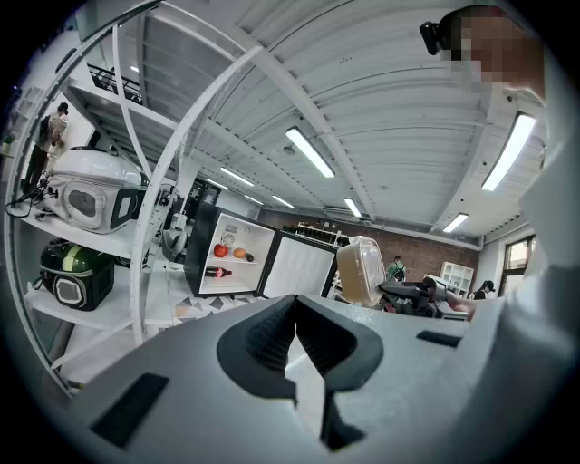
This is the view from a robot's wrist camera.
Q: What's the camera's distance to the bottle at column 217, row 271 (millimeters)? No need to be exact.
A: 786mm
Q: The spot at column 364, row 190 vs the spot at column 198, row 127, which is nearer the lens?
A: the spot at column 198, row 127
Q: Which has the larger depth value, the spot at column 220, row 252 or the spot at column 243, row 111?
A: the spot at column 243, row 111
